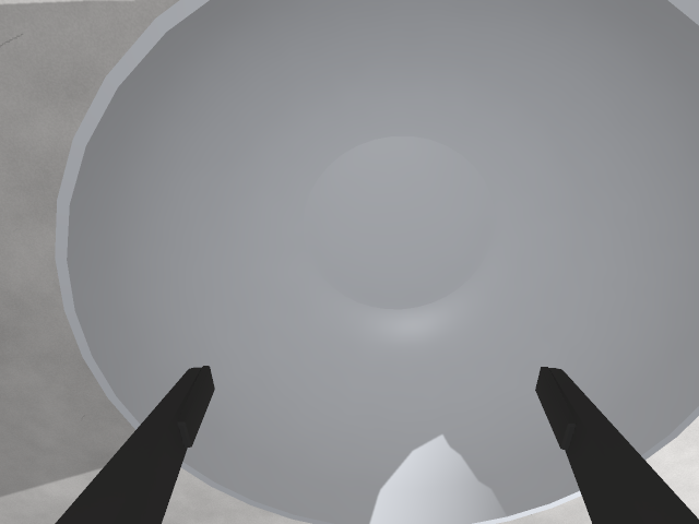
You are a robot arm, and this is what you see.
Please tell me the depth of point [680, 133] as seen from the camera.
13 cm
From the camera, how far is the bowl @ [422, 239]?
19 cm
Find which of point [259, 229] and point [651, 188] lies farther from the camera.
point [259, 229]
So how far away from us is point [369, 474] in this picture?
19 cm
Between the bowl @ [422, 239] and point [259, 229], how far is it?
7 cm
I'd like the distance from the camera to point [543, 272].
19 cm
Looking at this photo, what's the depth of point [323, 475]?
19 cm
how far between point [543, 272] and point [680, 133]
8 cm
